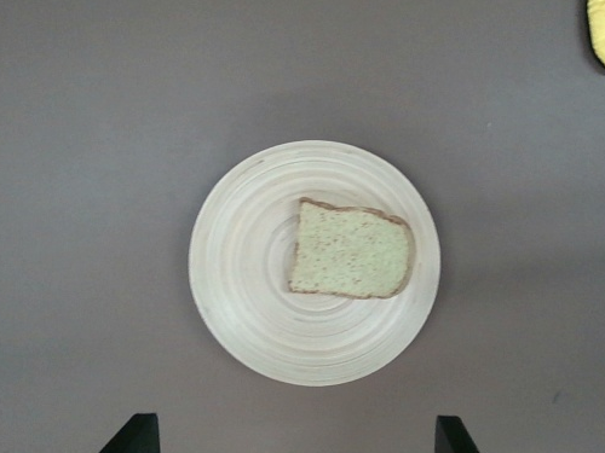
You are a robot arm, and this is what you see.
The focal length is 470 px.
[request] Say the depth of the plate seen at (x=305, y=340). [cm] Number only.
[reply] 59.9
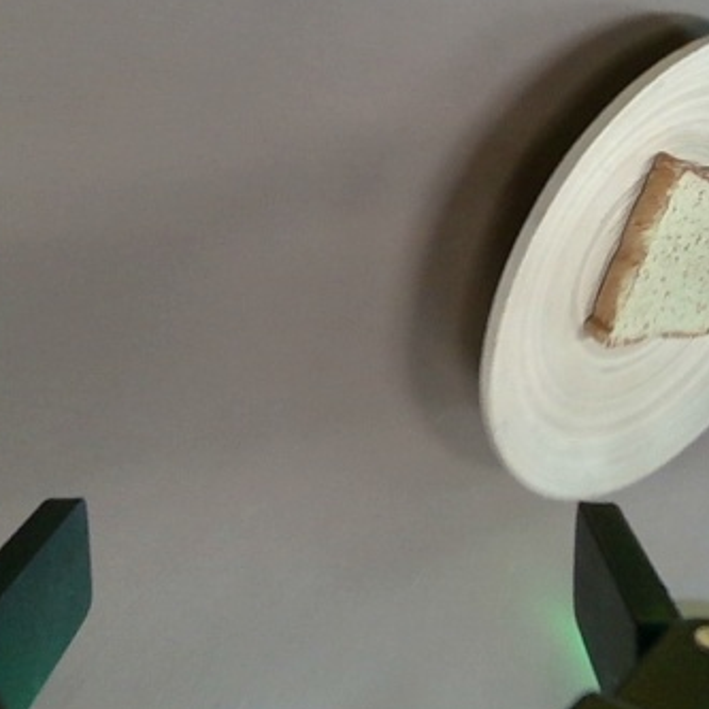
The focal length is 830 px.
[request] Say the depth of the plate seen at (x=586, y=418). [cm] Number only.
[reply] 50.7
